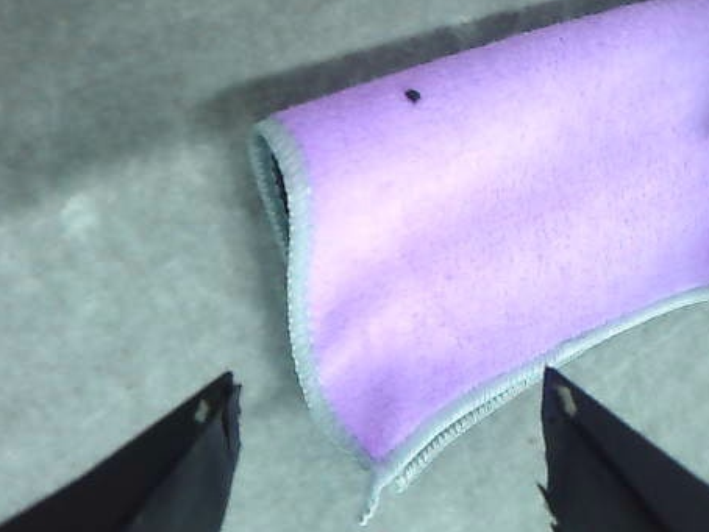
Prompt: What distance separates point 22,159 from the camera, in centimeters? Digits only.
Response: 17.2

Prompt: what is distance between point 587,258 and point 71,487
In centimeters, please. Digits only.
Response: 19.9

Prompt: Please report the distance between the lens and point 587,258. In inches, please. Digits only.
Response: 9.8

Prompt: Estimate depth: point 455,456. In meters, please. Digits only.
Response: 0.267

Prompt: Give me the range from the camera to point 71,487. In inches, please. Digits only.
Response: 3.5

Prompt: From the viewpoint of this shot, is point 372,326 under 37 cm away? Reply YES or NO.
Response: YES

